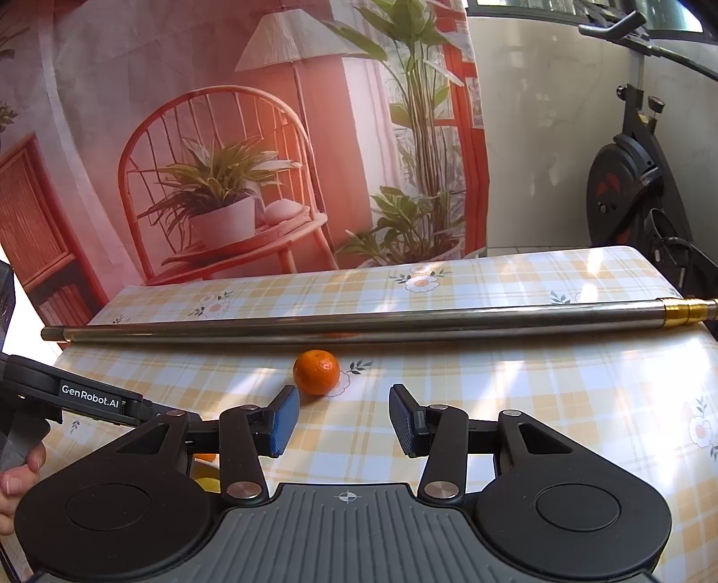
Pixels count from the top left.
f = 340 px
Query: For a two-finger grasp, how wide is the tangerine at x=315, y=369?
Result: Approx. 3.8 cm.
Query: i need the depth for the metal pole at x=557, y=318
Result: Approx. 24.8 cm.
